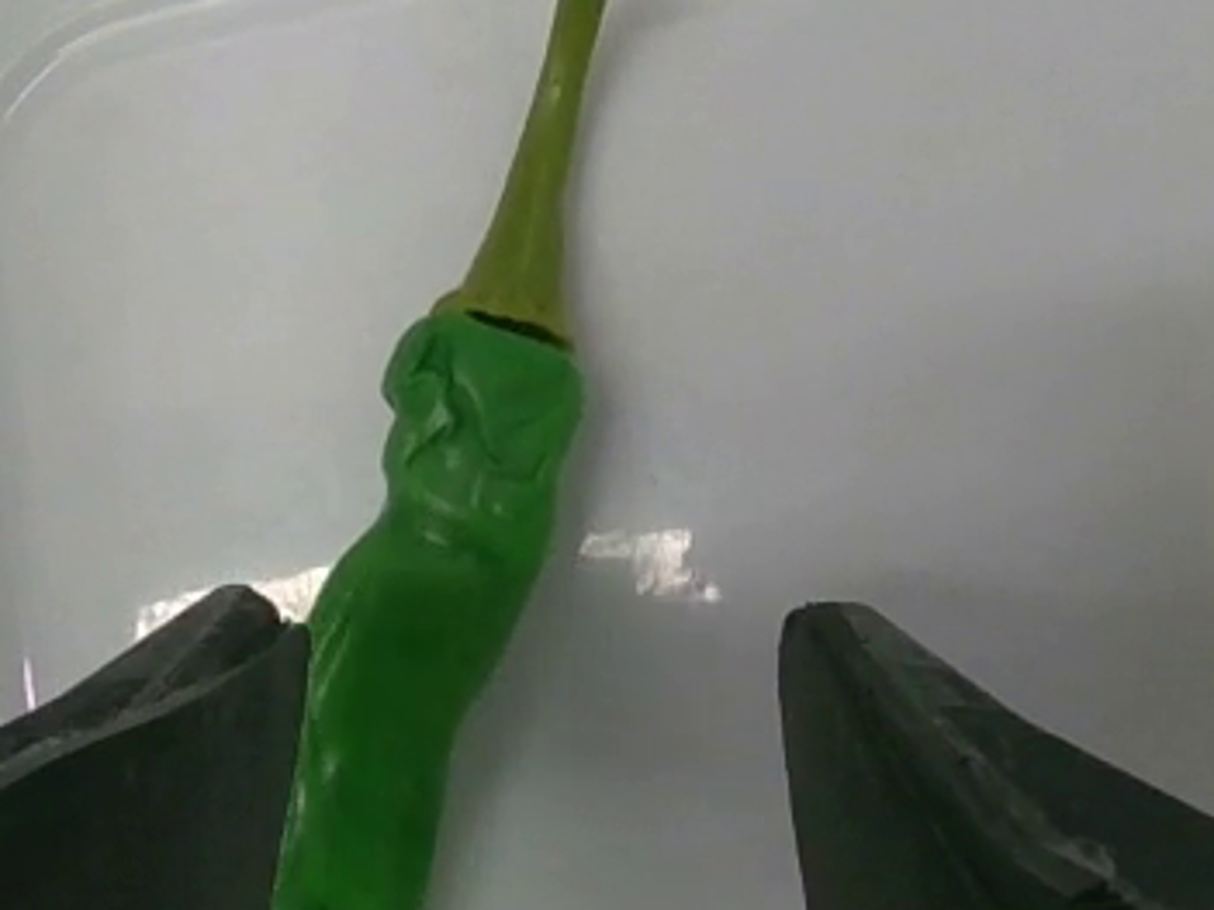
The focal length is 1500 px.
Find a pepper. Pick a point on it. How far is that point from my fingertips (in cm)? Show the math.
Where the fingertips would meet: at (534, 633), depth ≈ 14.9 cm
Pepper: at (423, 596), depth ≈ 17.5 cm
Forward = object depth - fingertip depth = 17.5 - 14.9 = 2.6 cm
Right of the fingertips ≈ -1.3 cm
Down from the fingertips ≈ -0.1 cm
Distance = √(forward² + right² + down²) = √(2.6² + (-1.3)² + (-0.1)²) = 2.9 cm
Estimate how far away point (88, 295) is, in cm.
20.2
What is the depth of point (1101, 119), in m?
0.183
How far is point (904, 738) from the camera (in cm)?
10.4
